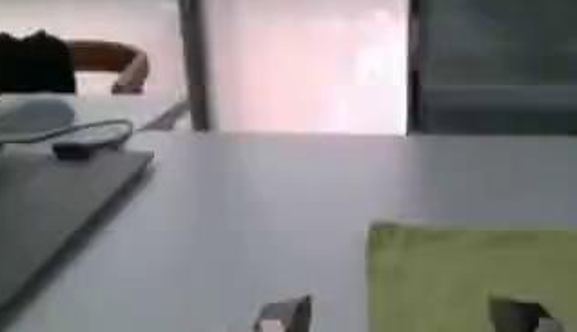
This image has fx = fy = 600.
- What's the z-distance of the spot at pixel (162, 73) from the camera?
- It's about 80.1 in away.
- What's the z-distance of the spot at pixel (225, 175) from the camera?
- It's about 24.6 in away.
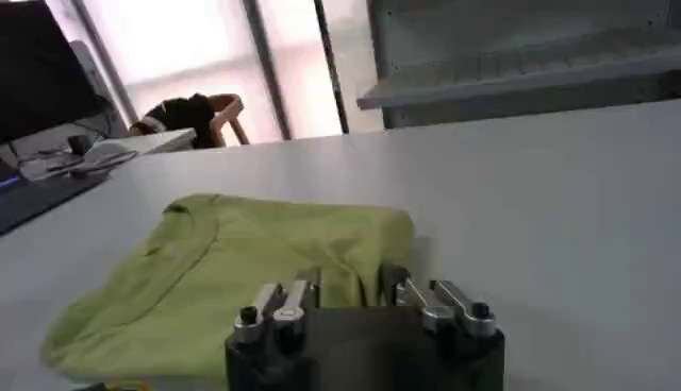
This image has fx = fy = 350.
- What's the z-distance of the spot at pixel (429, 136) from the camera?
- It's about 19.8 in away.
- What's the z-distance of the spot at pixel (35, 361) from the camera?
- It's about 10.2 in away.
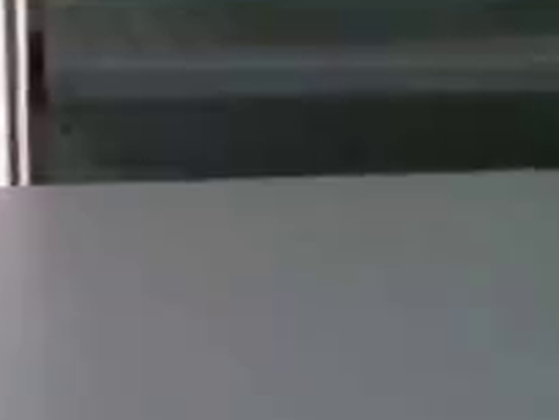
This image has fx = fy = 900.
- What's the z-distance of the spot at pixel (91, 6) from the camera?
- It's about 50.4 in away.
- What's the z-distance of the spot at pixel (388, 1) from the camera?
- It's about 55.4 in away.
